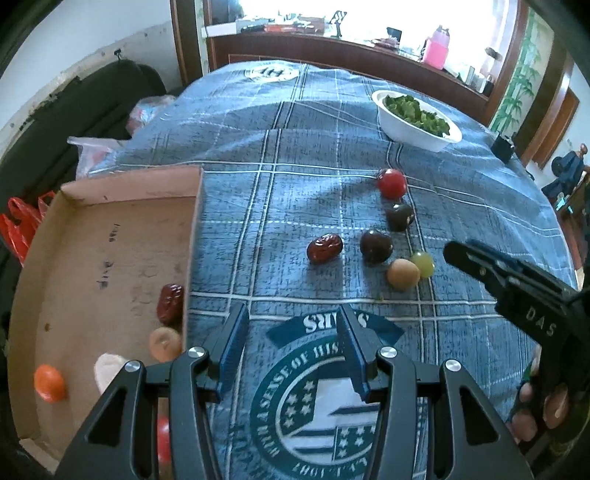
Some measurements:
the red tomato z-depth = 21.1cm.
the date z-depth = 17.5cm.
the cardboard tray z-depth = 19.3cm.
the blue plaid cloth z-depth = 21.1cm.
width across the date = 2.1cm.
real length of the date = 3.1cm.
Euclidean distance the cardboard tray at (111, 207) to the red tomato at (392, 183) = 30.8cm.
